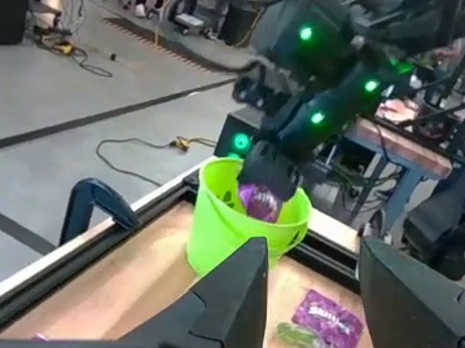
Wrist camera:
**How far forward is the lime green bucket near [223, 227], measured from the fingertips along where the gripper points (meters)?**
Roughly 0.326 m.

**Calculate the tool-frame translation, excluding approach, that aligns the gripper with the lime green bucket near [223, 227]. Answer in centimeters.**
7.4 cm to the left, 14.8 cm down.

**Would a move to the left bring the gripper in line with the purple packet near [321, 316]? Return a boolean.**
False

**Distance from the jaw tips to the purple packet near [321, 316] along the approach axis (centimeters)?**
Roughly 34.4 cm.

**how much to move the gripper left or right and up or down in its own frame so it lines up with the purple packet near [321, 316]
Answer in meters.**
0.042 m to the right, 0.281 m down.

